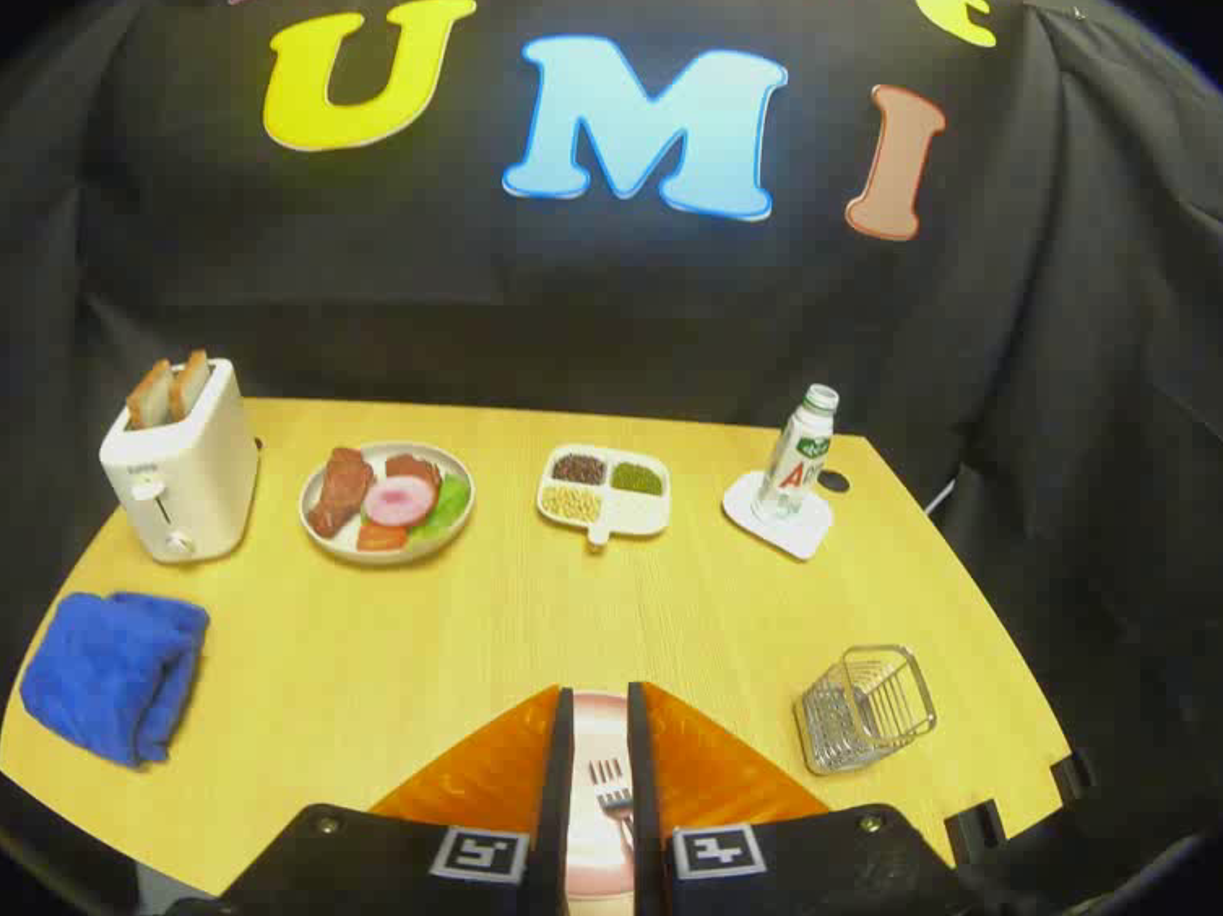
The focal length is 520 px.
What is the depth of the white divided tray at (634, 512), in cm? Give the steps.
Actual size ≈ 16.5 cm
Edge pixels: (537, 486), (670, 509)
Apparent size = √((670 - 537)² + (509 - 486)²) = 135 px
Distance from the camera = focal length × actual size / apparent size = 520 × 16.5 / 135 = 63.6 cm
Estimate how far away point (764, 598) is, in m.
0.543
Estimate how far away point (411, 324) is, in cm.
68.6
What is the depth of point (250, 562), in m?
0.437
